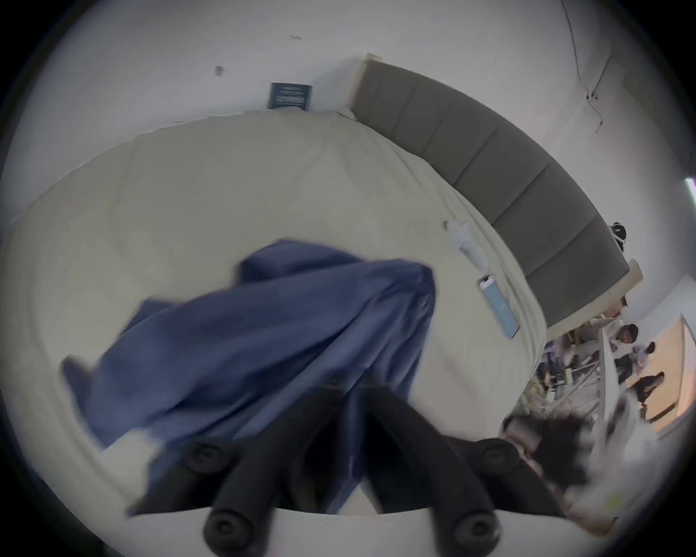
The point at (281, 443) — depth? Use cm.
Its depth is about 4.8 cm.
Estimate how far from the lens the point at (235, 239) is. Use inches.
Somewhere near 11.1 in.
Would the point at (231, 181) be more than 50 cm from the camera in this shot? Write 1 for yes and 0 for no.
0
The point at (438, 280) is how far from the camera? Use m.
The camera is 0.334 m from the point at (438, 280).
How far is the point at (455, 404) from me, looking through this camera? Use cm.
I'd say 22.7 cm.
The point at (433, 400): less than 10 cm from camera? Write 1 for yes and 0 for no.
0
